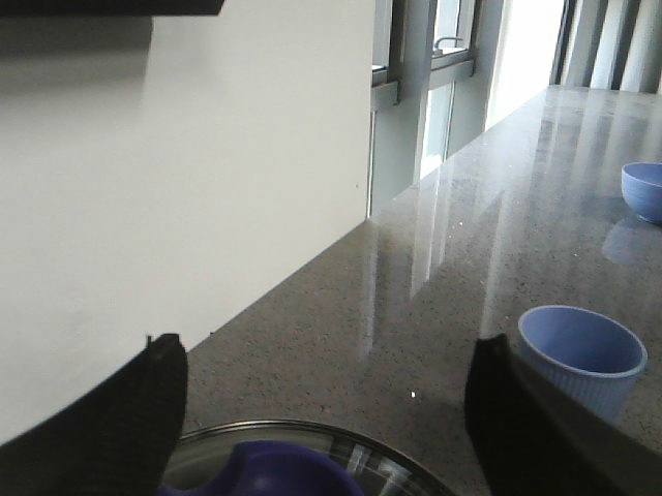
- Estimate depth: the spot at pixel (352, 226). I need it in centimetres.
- Approximately 74.4 centimetres.
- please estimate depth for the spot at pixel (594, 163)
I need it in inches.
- The depth is 41.4 inches.
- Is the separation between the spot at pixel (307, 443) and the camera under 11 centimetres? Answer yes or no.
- no
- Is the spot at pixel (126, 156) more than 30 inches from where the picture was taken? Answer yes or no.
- no
